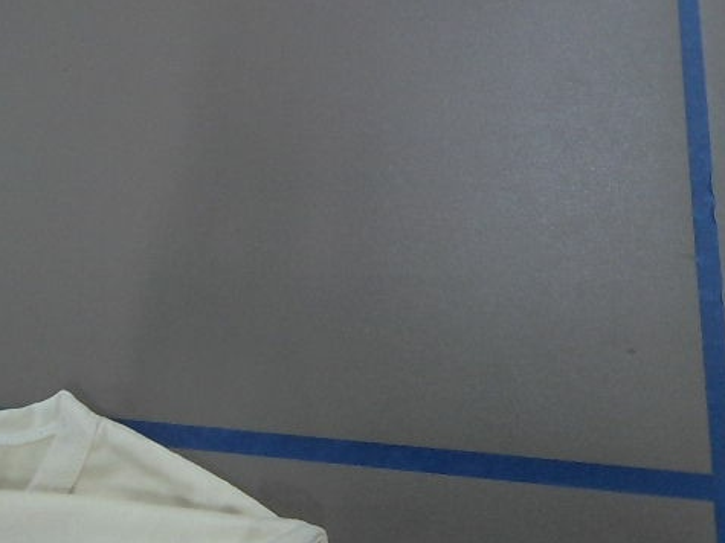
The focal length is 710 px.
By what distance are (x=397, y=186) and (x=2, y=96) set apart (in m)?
0.22

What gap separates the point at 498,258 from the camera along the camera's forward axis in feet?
1.04

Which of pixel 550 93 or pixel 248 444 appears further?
pixel 550 93

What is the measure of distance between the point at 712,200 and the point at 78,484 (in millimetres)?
302

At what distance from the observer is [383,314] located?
1.029ft

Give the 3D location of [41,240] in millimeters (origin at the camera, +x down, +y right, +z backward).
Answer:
(-15, -157, -341)

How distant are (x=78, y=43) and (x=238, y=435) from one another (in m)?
0.23

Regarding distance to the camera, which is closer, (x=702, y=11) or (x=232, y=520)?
(x=232, y=520)

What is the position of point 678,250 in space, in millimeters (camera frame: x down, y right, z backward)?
(-9, 138, -312)

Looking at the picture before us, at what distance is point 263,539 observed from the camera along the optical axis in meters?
0.28

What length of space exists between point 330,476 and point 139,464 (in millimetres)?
80

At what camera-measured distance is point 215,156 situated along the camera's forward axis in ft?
1.14

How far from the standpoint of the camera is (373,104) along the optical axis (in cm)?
35.1

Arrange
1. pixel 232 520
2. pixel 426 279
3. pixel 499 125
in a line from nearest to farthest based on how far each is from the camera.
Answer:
pixel 232 520 → pixel 426 279 → pixel 499 125

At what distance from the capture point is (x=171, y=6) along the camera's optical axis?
15.14 inches

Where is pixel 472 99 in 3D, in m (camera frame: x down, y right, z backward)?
(-0.085, 0.054, -0.347)

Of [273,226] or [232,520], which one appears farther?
[273,226]

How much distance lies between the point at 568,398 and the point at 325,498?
0.352 ft

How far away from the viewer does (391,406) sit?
0.30 m

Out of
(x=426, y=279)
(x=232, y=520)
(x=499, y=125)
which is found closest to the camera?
(x=232, y=520)

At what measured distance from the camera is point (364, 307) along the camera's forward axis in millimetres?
315

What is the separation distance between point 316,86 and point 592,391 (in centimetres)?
19.7

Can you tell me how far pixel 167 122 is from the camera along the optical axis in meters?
0.36
